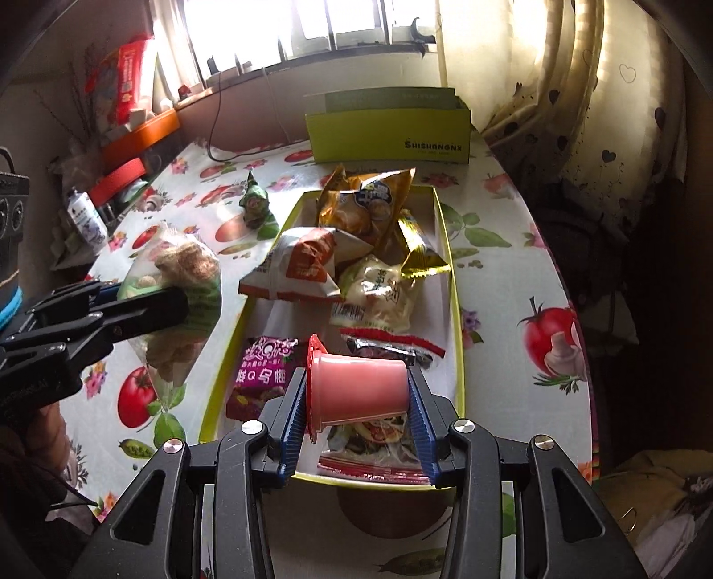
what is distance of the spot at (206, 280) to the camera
approximately 12 cm
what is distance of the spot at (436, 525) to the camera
approximately 12 cm
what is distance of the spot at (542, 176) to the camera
approximately 56 cm
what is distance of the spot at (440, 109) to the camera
approximately 33 cm
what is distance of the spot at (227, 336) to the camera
approximately 23 cm
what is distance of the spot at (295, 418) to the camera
approximately 9 cm
